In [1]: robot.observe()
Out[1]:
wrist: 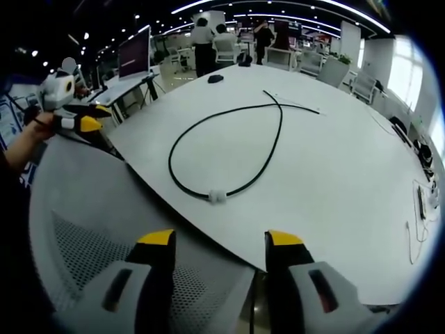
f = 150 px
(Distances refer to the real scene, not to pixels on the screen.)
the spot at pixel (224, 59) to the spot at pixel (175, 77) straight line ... 1.74 meters
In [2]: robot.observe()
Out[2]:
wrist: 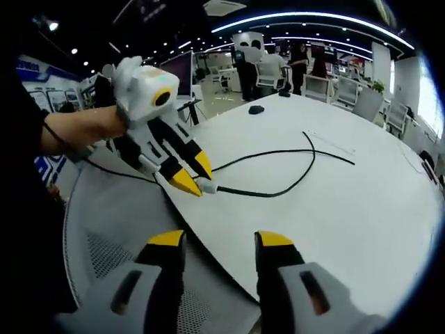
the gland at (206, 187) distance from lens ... 0.20 meters
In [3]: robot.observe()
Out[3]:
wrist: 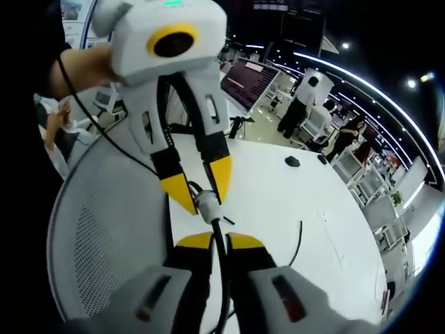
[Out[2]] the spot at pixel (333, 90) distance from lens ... 1.48 meters
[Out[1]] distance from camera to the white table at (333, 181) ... 0.27 meters
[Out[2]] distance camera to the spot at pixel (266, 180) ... 0.39 meters
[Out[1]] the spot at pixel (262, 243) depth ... 0.22 meters
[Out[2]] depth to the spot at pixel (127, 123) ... 0.15 meters
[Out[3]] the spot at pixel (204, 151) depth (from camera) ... 0.12 meters
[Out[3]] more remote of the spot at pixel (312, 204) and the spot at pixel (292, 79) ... the spot at pixel (292, 79)
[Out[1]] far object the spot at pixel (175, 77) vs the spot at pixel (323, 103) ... the spot at pixel (175, 77)
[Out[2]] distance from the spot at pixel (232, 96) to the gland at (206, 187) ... 3.96 meters
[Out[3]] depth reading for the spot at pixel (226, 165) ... 0.13 meters
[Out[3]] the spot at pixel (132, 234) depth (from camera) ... 0.24 meters
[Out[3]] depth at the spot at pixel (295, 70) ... 4.12 meters
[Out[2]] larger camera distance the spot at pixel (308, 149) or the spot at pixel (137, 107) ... the spot at pixel (308, 149)
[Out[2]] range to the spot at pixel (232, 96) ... 3.64 meters
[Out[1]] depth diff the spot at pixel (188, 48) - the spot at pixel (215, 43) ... 1.00 meters
